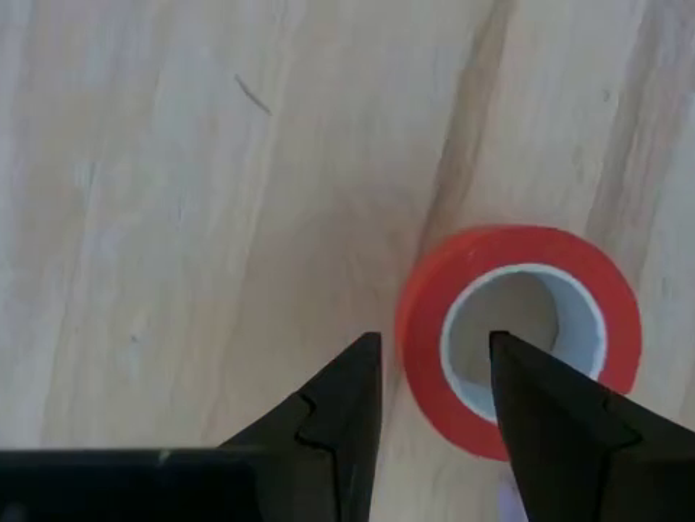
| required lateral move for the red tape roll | right |
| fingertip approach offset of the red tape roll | 10 mm |
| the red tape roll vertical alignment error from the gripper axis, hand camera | up by 20 mm |
